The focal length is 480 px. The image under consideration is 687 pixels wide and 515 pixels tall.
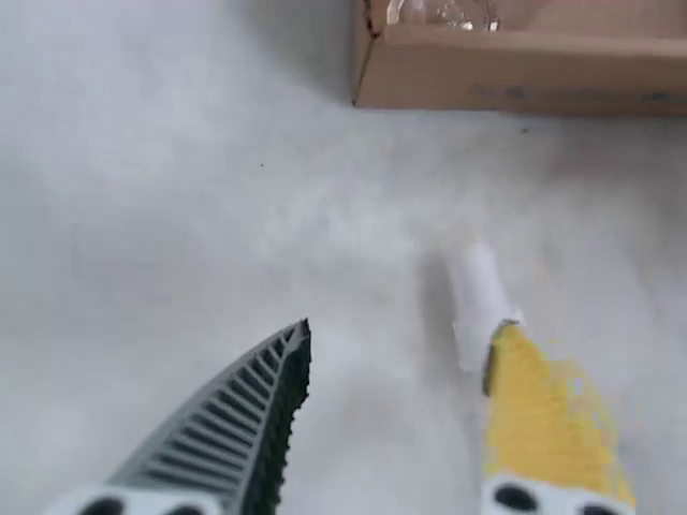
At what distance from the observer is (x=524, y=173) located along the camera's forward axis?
0.17 metres

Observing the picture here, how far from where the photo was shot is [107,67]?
0.531 ft

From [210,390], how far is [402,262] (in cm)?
8.4

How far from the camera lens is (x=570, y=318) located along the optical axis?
16.5 centimetres

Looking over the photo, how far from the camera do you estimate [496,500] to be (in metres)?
0.07

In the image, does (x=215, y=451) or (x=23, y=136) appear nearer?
(x=215, y=451)

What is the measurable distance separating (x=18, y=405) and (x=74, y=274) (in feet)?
0.15

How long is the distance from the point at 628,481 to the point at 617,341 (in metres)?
0.05

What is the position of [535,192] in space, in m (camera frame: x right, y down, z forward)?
(0.065, -0.023, 0.165)

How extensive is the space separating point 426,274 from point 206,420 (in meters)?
0.09

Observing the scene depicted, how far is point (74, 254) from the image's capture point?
0.16m

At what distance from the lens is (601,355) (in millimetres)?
164

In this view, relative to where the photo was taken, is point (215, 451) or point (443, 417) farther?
point (443, 417)

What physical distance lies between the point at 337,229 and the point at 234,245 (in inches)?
1.37

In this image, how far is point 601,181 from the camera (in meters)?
0.17

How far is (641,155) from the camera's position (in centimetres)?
16.7

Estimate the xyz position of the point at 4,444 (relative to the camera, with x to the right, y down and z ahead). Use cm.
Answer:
(-11.1, 6.0, 15.7)

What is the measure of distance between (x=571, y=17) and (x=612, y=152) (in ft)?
0.16

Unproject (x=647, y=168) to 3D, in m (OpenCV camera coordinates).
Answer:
(0.104, -0.032, 0.167)

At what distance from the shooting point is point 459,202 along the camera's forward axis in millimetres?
164

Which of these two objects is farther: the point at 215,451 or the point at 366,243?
the point at 366,243
